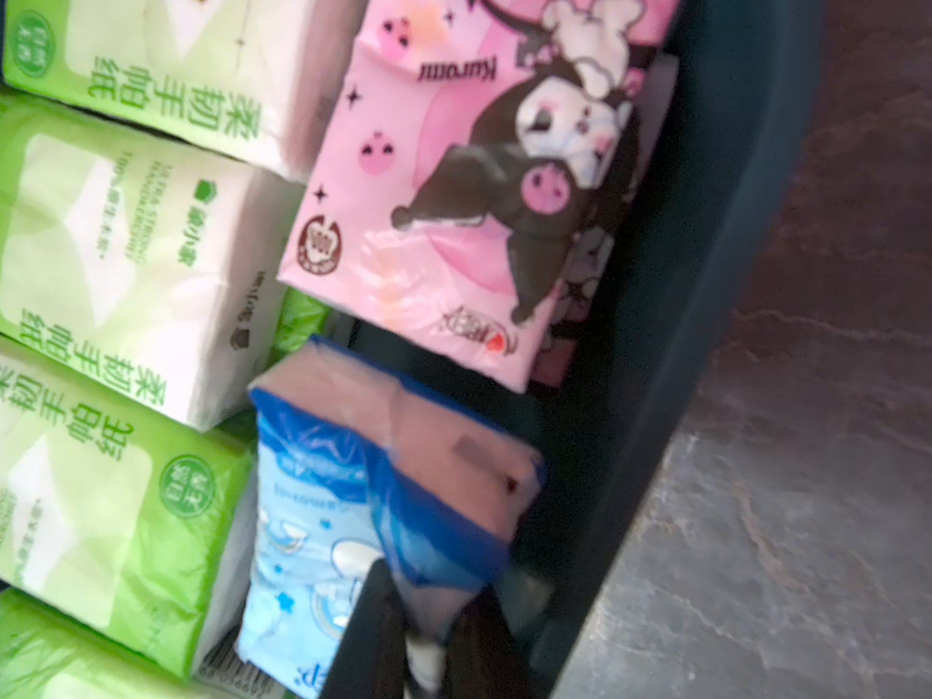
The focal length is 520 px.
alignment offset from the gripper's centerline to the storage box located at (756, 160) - 0.046 m right and 0.071 m up
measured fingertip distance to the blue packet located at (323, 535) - 0.020 m
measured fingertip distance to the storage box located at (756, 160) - 0.085 m
